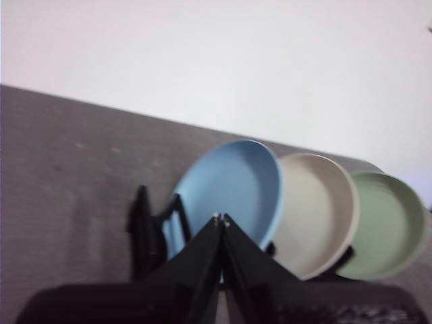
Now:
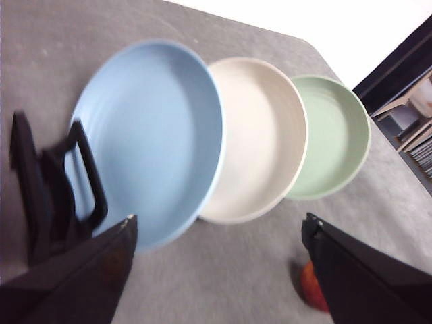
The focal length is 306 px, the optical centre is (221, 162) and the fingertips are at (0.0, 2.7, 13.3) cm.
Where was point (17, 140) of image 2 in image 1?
[139, 203]
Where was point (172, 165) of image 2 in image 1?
[242, 223]
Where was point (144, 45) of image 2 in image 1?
[227, 143]
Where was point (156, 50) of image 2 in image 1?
[236, 146]
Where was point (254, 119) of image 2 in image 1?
[312, 200]
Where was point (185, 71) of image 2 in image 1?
[256, 158]
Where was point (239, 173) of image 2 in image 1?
[299, 244]
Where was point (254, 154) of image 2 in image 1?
[312, 228]
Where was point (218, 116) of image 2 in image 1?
[276, 183]
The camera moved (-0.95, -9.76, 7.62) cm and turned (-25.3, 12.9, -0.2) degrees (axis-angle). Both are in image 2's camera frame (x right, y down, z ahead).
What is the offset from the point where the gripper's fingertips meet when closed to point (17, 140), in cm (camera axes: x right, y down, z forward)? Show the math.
Match in image 1: (139, 203)
Lens distortion: small
Without the rotation = (139, 203) rotated by (25.3, -12.9, 0.2) degrees = (53, 61)
Disparity in y = 61 - 140 = -79 px
Pixels from centre = 61 - 162 = -101 px
Depth = (focal length · move down - pixels from centre · move ahead) / disparity = (306 · (-9.76) - (-101) · 7.62) / (-79) = (-2986.56 - (-769.62)) / (-79) = -2216.94 / (-79) = 28.1 cm
Right of the camera ≈ -18.5 cm
Down from the camera ≈ -2.0 cm
Offset = (right, down, depth) - fingertips = (-18.5, -2.0, 28.1) - (0.0, 2.7, 13.3) = (-18.5, -4.7, 14.8) cm
If I closed now, would that point be between the fingertips? no
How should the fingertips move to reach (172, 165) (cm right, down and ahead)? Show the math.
Match in image 1: (242, 223)
Lens distortion: small
Without the rotation = (242, 223) rotated by (25.3, -12.9, 0.2) degrees = (171, 85)
Disparity in y = 85 - 165 = -80 px
Pixels from centre = 85 - 162 = -77 px
Depth = (focal length · move down - pixels from centre · move ahead) / disparity = (306 · (-9.76) - (-77) · 7.62) / (-80) = (-2986.56 - (-586.74)) / (-80) = -2399.82 / (-80) = 30.0 cm
Right of the camera = (x - centre x) · depth / focal length = (172 - 221) · 30.0 / 306 = -4.8 cm
Down from the camera = (y - centre y) · depth / focal length = (165 - 162) · 30.0 / 306 = 0.3 cm
Offset = (right, down, depth) - fingertips = (-4.8, 0.3, 30.0) - (0.0, 2.7, 13.3) = (-4.8, -2.4, 16.7) cm
If I closed now, would that point be between the fingertips? no
